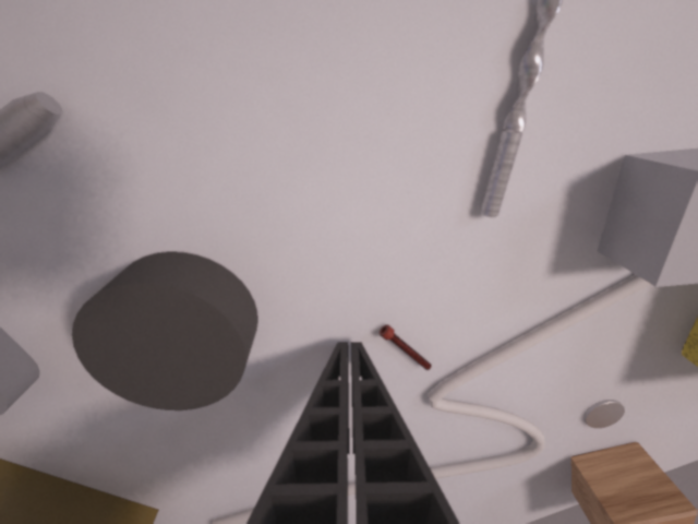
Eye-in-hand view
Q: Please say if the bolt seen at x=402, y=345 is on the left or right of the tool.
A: right
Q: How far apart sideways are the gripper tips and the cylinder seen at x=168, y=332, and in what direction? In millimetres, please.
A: 60 to the left
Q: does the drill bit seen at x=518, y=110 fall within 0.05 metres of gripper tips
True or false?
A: False.
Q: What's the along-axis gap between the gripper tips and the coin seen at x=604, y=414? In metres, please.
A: 0.006
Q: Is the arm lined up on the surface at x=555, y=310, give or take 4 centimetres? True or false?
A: False.
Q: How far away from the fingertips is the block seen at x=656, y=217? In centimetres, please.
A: 11.6
